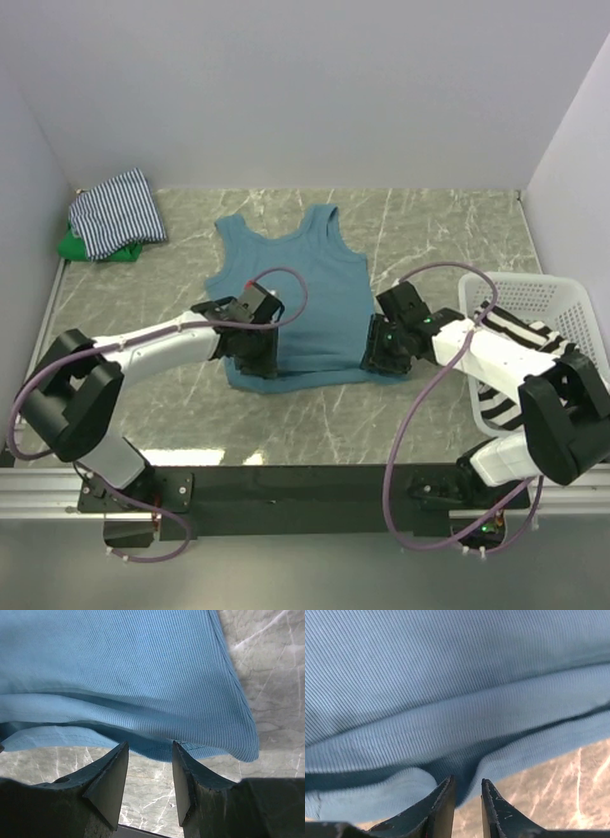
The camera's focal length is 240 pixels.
Sideways adjustment for the hem at (466,753)?
Answer:
2 millimeters to the left
What advance is still needed to bring the fingertips level with the hem at (466,753)?
Answer:
approximately 26 millimeters
